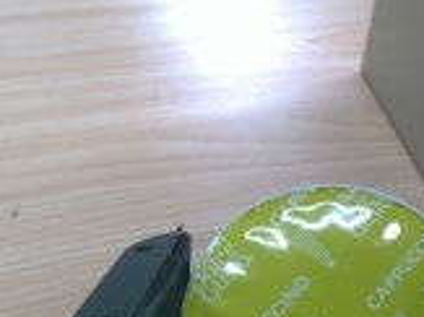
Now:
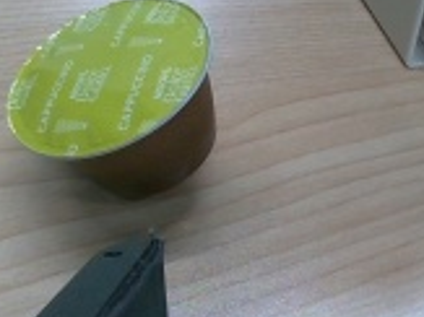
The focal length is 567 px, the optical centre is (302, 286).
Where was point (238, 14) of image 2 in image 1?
hidden
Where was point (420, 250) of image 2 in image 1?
out of view
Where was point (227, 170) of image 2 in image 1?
out of view
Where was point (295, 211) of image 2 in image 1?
out of view
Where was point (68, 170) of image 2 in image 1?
out of view
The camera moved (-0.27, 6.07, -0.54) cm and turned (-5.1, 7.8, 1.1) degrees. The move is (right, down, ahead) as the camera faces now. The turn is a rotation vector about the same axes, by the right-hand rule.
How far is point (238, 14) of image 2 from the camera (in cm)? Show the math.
Match in image 1: hidden, so can't triangulate
Depth by eye ≈ 21.0 cm
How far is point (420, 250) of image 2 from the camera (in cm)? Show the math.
Match in image 1: out of view, so can't triangulate
Depth by eye ≈ 17.1 cm
